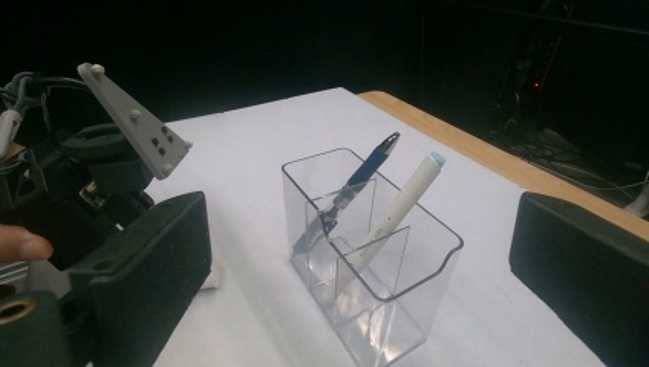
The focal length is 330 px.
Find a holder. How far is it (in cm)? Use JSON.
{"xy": [380, 308], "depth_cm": 17.6}
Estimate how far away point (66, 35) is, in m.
0.71
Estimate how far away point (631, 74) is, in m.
1.45
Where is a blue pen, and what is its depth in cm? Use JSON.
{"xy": [380, 155], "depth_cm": 23.5}
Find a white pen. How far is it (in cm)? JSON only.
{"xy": [429, 170], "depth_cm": 19.9}
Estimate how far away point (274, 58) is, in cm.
105.4
